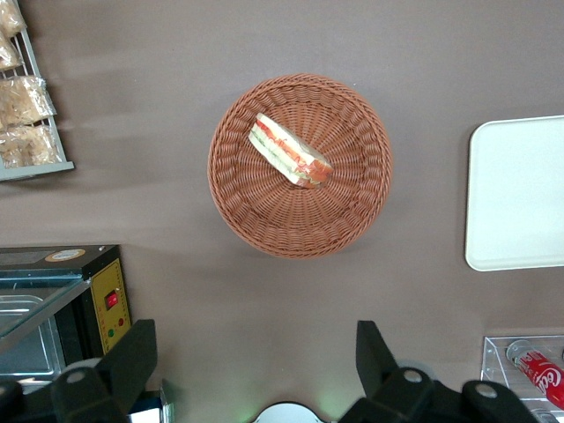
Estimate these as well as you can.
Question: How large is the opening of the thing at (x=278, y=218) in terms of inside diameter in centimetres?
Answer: Approx. 27 centimetres.

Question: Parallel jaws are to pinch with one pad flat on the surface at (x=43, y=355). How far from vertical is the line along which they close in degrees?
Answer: Approx. 9°.

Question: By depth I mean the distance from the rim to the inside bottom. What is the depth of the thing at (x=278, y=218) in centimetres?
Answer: Approx. 5 centimetres.

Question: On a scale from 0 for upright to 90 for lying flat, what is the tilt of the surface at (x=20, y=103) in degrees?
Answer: Approx. 76°.

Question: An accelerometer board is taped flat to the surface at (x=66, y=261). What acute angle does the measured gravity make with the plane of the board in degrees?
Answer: Approx. 1°.

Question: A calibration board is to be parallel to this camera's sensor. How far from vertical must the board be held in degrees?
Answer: Approx. 76°.

